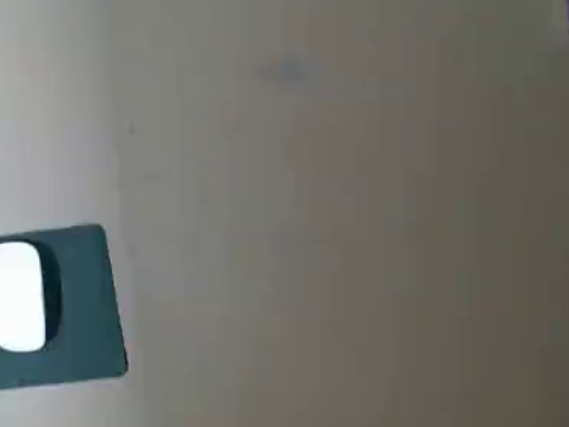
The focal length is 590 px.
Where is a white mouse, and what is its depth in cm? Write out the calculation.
Pixel: (12, 265)
Opposite edges: (15, 243), (15, 352)
Span in the image = 352 - 243 = 109 px
Physical span: about 11.3 cm
Distance = focal length * physical span / span in the image = 590 * 11.3 / 109 = 61.2 cm
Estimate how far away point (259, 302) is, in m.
0.599
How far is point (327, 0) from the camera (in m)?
0.554
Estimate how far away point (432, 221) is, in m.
0.581
